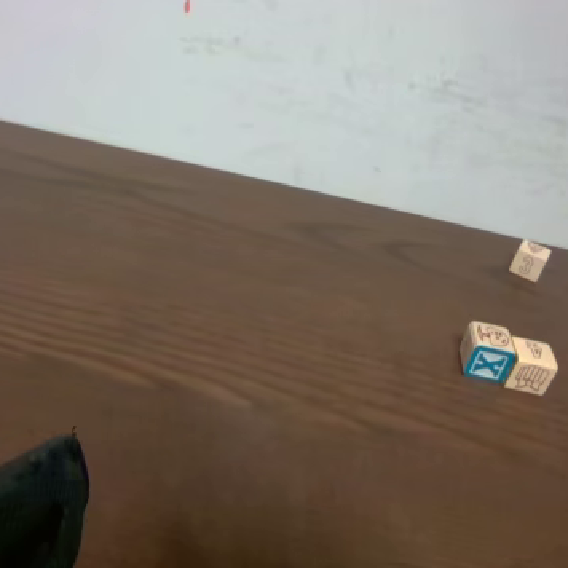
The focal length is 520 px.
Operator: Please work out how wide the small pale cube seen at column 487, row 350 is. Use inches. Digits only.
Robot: 1.5
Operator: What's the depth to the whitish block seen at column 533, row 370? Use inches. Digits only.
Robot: 14.6
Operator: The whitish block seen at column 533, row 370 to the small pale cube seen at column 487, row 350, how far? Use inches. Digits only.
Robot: 1.4
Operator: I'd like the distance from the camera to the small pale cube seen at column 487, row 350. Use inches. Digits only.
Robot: 14.7
